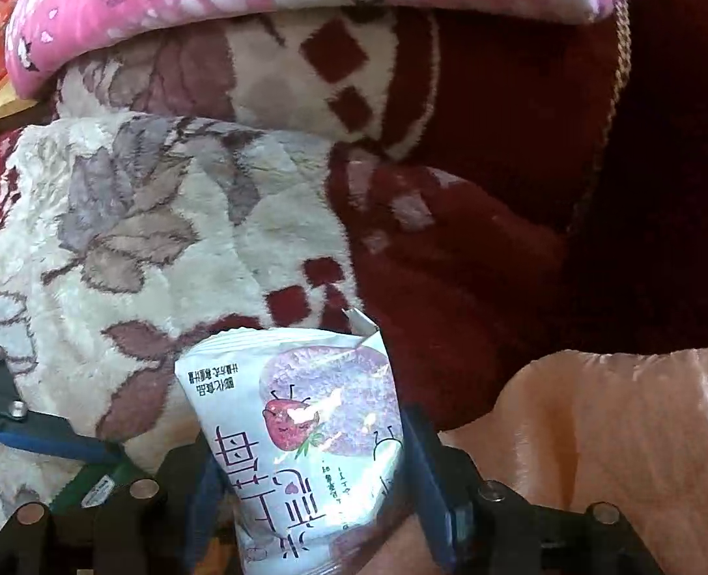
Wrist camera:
Ranking pixel (85, 544) and pixel (137, 44) by depth, the farther comes out as pixel (137, 44).
Of pixel (573, 59) and pixel (147, 64), the lower depth value goes to pixel (573, 59).
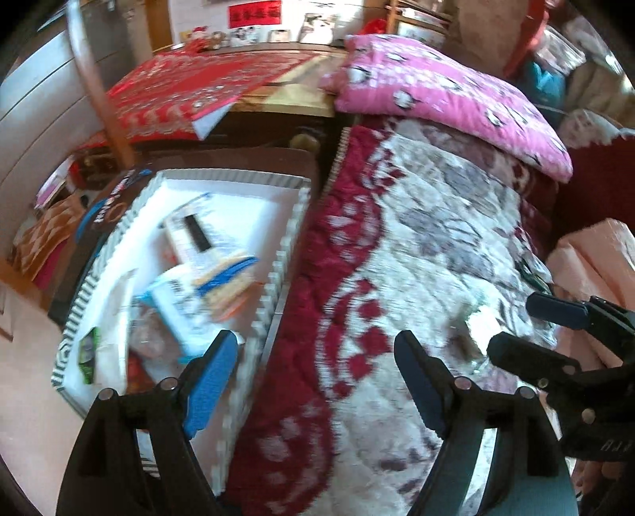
Ranking pixel (310, 315) and pixel (208, 456) by depth, the farther comes out as pixel (310, 315).
Of pixel (420, 99) and pixel (267, 61), the lower depth value goes to pixel (420, 99).
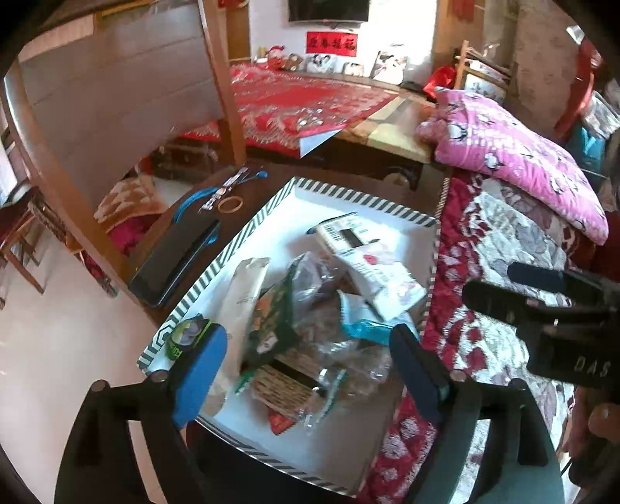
Ranking pixel (343, 162) and pixel (335, 352) by depth, the farther comes out as pixel (343, 162).
Of pixel (493, 256) and pixel (407, 126), the lower depth value goes to pixel (493, 256).
